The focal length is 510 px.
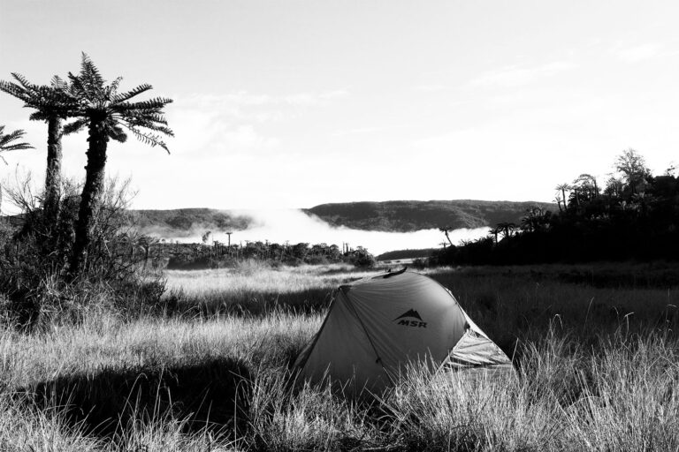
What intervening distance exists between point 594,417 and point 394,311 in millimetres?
3420

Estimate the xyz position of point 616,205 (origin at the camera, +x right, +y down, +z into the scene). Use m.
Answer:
(19.29, -1.45, 35.19)

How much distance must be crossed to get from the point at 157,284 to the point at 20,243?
3415mm

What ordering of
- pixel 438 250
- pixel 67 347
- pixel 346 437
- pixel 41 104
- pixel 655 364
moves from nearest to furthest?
pixel 346 437 < pixel 655 364 < pixel 67 347 < pixel 41 104 < pixel 438 250

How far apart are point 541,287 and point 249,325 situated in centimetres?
1352

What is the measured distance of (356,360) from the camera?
7273 mm

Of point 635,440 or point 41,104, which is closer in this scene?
point 635,440

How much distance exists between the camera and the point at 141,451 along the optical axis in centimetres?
418

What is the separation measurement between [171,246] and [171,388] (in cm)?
4749

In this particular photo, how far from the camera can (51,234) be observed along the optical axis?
12.8 m

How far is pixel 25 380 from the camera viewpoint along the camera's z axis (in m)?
6.30

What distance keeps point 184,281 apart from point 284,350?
65.7ft

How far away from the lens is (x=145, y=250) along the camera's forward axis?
14.0 meters

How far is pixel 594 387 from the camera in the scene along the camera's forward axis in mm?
6660

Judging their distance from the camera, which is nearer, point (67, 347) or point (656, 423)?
point (656, 423)

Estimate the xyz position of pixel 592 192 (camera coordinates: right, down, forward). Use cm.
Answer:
(2356, -308, 4703)

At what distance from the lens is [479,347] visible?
7305 millimetres

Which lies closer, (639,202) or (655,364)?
(655,364)

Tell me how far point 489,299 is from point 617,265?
57.8ft

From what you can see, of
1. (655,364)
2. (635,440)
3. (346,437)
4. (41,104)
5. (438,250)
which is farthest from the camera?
(438,250)

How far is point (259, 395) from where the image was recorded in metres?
5.68

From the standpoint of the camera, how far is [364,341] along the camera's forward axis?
7363mm

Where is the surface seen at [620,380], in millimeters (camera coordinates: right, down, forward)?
(2929, 1610, 5277)
